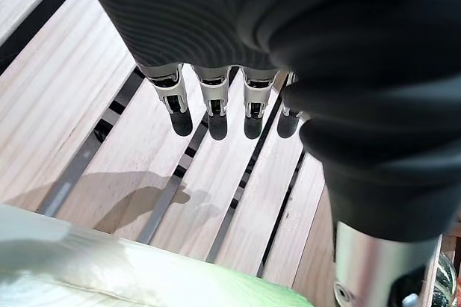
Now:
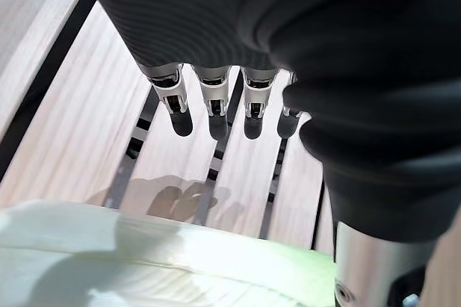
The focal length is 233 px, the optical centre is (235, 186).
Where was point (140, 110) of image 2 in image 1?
[105, 107]
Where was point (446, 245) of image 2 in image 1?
hidden
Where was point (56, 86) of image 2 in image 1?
[14, 69]
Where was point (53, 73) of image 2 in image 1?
[13, 55]
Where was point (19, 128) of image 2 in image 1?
out of view
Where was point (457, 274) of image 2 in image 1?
out of view
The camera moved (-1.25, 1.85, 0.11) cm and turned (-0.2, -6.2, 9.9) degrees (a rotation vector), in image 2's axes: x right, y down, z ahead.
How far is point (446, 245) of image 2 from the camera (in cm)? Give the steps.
Match in image 1: hidden, so can't triangulate
Depth ~ 21.6 cm
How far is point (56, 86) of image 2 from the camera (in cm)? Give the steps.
Match in image 1: (14, 69)
Lens distortion: small
Corrected for the turn = (14, 69) rotated by (0.2, 6.2, -9.9) degrees = (43, 113)
Shift in y = 113 - 86 = 27 px
Pixels from centre = 113 - 186 = -73 px
Depth = (focal length * move down - pixels from centre * move ahead) / shift = (233 * 1.85 - (-73) * 0.11) / 27 = (431.05 - (-8.03)) / 27 = 439.08 / 27 = 16.3 cm
